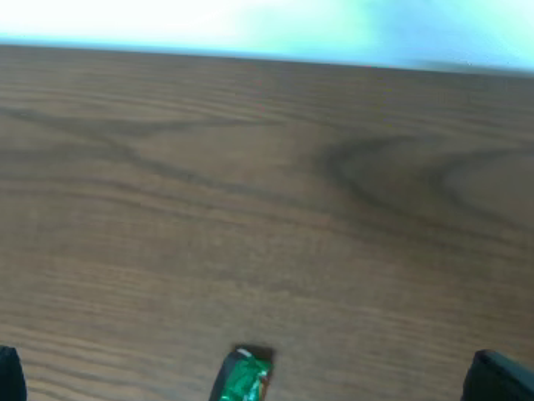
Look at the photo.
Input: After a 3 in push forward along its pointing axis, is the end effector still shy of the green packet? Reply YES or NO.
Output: YES.
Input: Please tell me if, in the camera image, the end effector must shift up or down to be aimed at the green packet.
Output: Down.
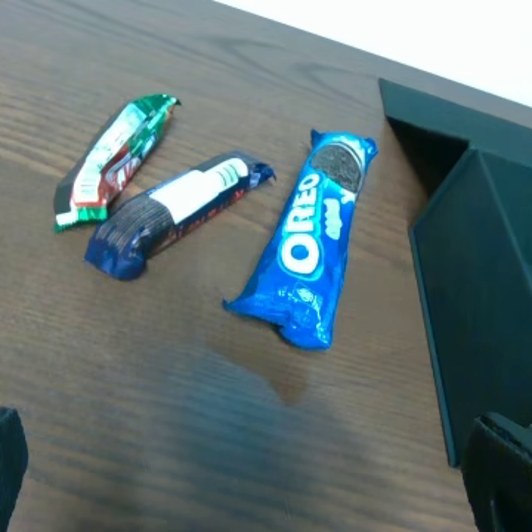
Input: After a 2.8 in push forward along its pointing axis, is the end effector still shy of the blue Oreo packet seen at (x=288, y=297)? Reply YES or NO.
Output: YES.
